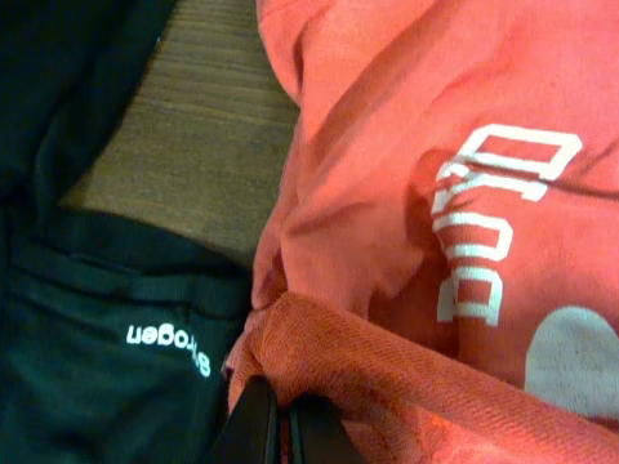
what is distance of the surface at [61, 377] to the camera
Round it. about 18 cm
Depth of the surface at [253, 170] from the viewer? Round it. about 19 cm
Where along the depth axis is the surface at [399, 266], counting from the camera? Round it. about 16 cm
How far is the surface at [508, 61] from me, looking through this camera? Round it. about 17 cm
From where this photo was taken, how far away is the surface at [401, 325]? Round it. about 16 cm
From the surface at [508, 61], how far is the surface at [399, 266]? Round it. about 9 cm
